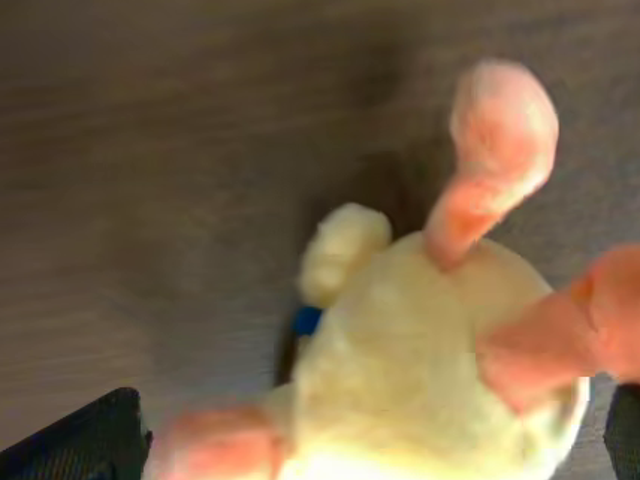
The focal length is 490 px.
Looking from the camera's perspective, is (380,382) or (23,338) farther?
(23,338)

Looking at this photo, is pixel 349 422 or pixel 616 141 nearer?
pixel 349 422

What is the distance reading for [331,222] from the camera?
14.1 centimetres

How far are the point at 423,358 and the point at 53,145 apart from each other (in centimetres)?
15.2

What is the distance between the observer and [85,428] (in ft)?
0.27

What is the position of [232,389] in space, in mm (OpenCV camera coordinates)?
(-31, 54, 181)

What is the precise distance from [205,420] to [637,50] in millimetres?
155

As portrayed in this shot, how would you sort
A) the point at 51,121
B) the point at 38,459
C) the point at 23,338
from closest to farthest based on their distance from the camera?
the point at 38,459 → the point at 51,121 → the point at 23,338

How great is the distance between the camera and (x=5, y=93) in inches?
7.21

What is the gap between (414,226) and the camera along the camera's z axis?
0.505ft

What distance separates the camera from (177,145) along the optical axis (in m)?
0.17

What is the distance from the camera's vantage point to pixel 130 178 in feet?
0.58

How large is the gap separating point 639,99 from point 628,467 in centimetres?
10.3

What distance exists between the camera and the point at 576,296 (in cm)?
8.8

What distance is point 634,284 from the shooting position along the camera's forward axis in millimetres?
80

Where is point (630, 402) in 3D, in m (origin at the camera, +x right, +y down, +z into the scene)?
(0.056, 0.030, 0.081)

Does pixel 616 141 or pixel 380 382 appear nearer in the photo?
pixel 380 382

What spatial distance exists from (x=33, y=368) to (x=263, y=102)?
5.45 inches

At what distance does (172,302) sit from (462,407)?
4.61 inches

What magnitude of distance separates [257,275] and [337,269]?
0.04 metres

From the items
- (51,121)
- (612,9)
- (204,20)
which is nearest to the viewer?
(612,9)

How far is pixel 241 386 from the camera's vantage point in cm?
18.0

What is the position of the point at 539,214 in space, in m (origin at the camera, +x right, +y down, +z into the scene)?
(0.068, -0.008, 0.143)
